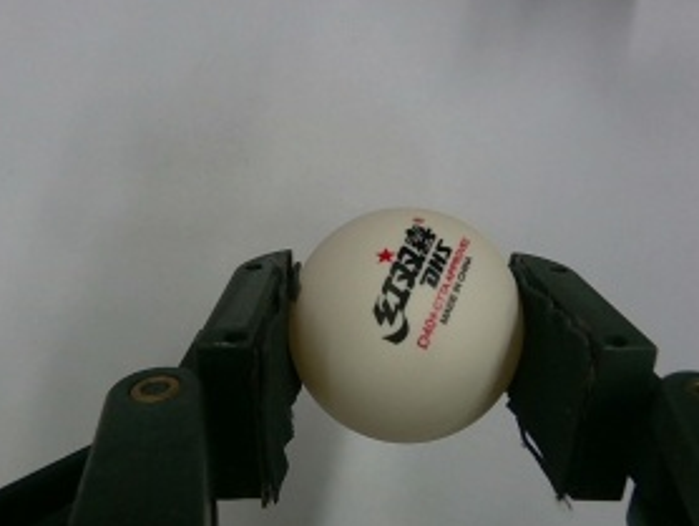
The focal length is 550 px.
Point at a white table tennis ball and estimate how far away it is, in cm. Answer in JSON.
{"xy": [406, 320], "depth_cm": 7.4}
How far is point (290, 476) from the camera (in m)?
0.17
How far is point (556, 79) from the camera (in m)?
0.21
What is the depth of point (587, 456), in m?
0.07
